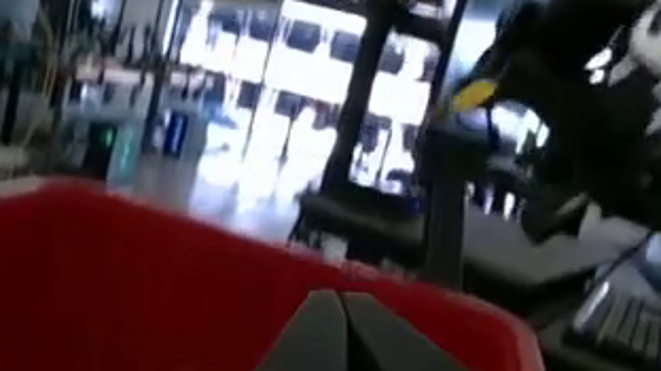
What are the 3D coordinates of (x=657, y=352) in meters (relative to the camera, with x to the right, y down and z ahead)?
(0.457, 0.236, 0.993)

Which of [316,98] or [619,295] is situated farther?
[316,98]

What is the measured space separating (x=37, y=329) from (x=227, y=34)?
4.858 m

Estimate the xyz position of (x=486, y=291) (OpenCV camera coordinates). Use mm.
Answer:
(228, 157, 1032)

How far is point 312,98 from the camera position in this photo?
17.069 feet

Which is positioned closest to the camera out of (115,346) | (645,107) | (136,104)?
(645,107)

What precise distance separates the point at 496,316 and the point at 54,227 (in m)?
0.372

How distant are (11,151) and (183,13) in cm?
181.0

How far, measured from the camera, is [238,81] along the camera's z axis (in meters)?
5.261

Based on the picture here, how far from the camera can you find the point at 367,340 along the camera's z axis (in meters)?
0.086

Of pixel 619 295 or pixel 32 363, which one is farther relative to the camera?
pixel 619 295

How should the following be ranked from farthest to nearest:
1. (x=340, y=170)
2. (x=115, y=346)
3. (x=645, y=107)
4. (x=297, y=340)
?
1. (x=340, y=170)
2. (x=115, y=346)
3. (x=645, y=107)
4. (x=297, y=340)

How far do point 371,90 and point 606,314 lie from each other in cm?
53.8

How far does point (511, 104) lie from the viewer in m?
0.575

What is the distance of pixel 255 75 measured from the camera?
5.240 metres

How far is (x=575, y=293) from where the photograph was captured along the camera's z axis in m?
1.207

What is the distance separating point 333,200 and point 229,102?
418.4cm

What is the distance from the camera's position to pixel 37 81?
418.1 cm

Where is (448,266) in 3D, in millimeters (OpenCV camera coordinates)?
(125, 87, 750)

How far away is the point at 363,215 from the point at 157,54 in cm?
445.6

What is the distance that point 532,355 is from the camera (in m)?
0.478

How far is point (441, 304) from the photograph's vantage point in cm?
56.0

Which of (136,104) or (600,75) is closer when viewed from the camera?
(600,75)
